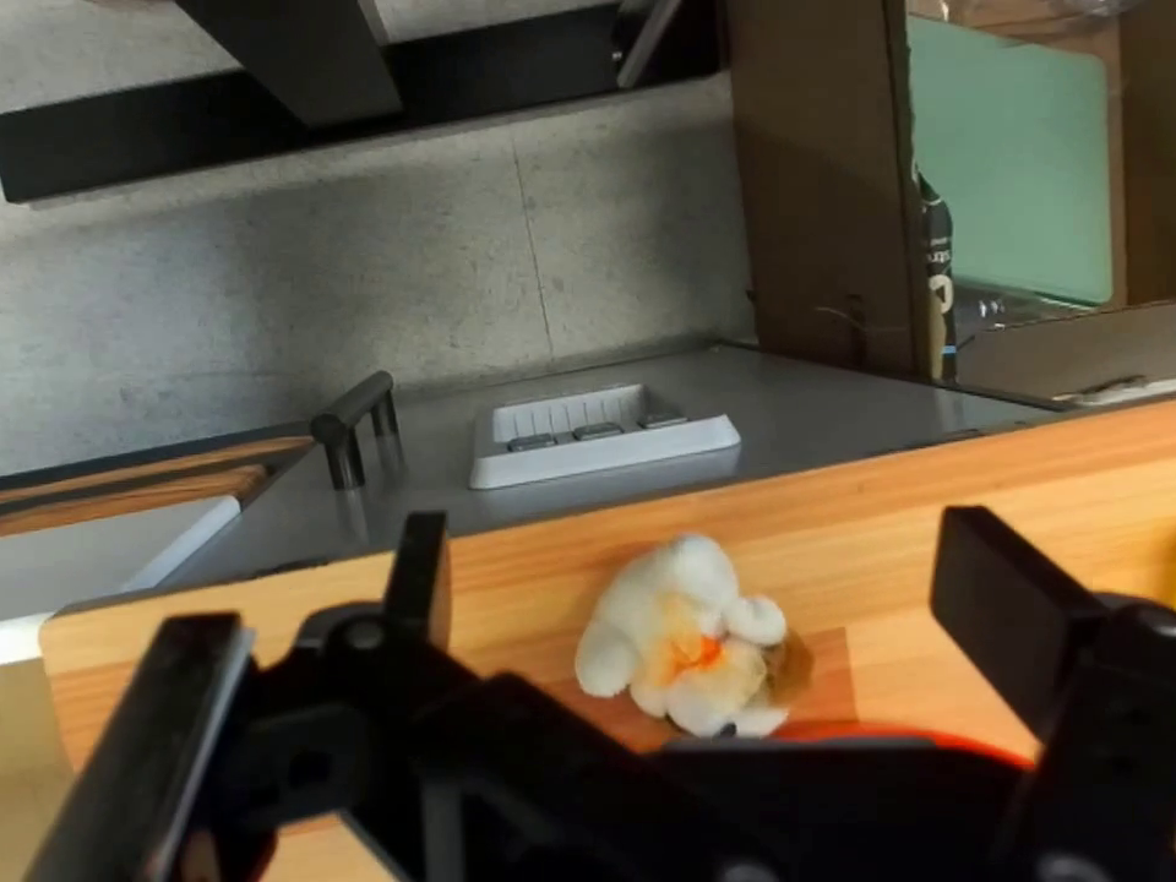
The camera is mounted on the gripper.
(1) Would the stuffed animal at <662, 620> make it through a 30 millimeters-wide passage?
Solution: no
